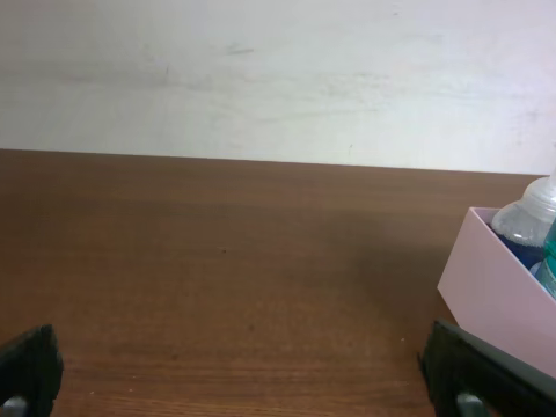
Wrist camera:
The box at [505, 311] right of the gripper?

Yes

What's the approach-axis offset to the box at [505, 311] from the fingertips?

Estimated 0.139 m.

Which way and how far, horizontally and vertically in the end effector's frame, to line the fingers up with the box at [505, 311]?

Shift 0.188 m right and 0.112 m down.

